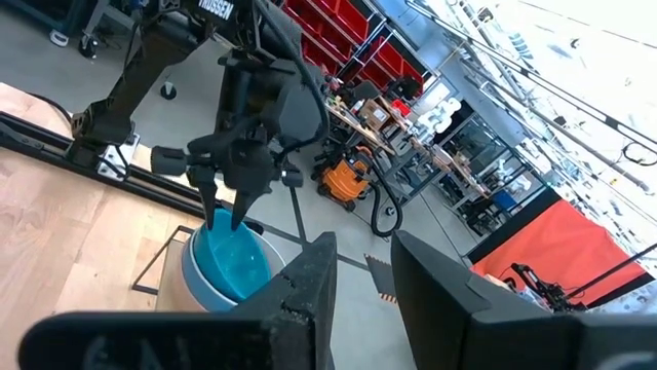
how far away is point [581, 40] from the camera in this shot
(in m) 3.93
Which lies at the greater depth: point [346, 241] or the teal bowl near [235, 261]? point [346, 241]
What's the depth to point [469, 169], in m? 5.76
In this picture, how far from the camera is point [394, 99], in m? 4.46
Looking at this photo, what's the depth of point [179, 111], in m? 2.87
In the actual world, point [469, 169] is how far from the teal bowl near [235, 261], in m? 5.86
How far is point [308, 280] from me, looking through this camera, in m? 0.07
